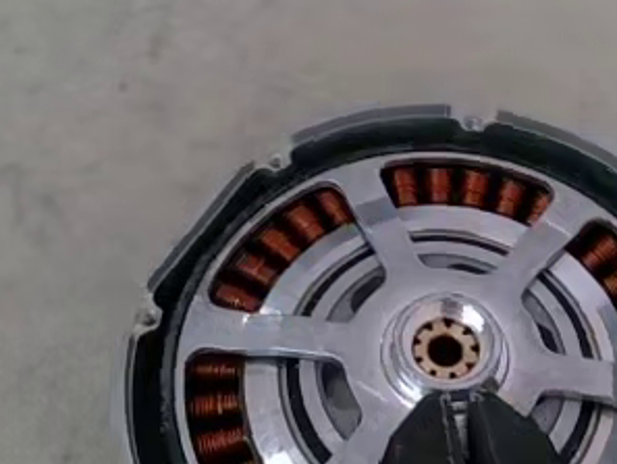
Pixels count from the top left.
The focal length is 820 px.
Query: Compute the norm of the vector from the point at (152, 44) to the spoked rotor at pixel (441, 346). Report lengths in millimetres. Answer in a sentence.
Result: As the crow flies, the point at (152, 44) to the spoked rotor at pixel (441, 346) is 100 millimetres.
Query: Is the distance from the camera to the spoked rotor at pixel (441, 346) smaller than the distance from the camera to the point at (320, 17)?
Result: yes
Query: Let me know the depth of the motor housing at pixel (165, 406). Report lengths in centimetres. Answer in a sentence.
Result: The estimated depth of the motor housing at pixel (165, 406) from the camera is 12.4 centimetres.
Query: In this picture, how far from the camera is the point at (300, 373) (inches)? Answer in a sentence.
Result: The camera is separated from the point at (300, 373) by 4.6 inches.
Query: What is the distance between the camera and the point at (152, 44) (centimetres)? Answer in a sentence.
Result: The point at (152, 44) appears at a camera distance of 18.2 centimetres.
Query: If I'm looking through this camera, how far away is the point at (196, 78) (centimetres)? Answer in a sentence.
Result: The point at (196, 78) is at a depth of 17.6 centimetres.
